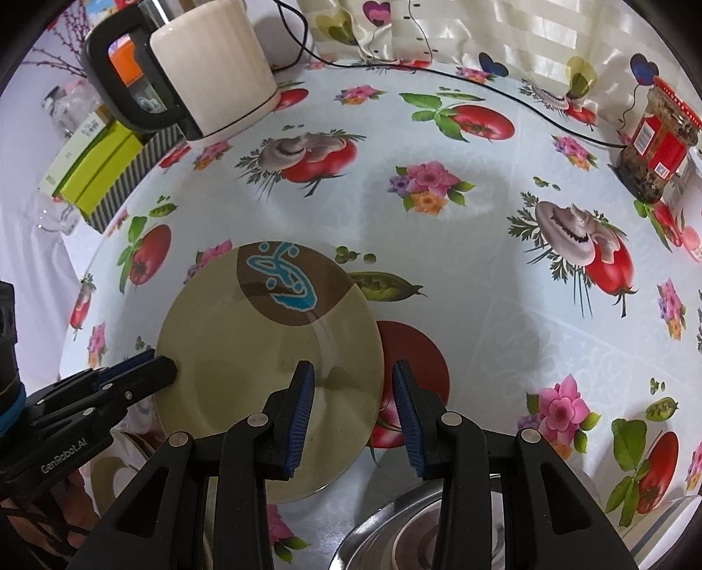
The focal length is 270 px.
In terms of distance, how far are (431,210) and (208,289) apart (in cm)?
15.3

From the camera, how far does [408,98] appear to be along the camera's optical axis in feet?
0.739

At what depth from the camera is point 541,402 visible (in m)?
0.110

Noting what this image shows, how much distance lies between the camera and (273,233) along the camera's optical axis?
7.11 inches

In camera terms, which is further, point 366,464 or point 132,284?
point 132,284

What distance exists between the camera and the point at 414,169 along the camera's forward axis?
18.1 cm

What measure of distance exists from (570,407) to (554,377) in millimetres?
22

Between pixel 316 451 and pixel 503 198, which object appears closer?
pixel 316 451

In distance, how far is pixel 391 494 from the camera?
10.9 centimetres

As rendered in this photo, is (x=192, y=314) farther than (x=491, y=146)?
No

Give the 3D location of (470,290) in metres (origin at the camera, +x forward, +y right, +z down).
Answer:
(0.140, 0.067, -0.004)

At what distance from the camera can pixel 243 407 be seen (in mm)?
136

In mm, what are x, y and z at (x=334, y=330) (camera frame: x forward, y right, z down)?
(132, -8, 16)

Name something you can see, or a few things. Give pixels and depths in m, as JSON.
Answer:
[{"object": "beige plate", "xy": [263, 364], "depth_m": 0.141}]

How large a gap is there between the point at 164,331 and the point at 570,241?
0.932 ft

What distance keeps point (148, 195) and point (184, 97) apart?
5.25 inches

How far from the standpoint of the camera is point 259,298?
15.1 centimetres

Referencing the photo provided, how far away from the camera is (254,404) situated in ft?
0.445
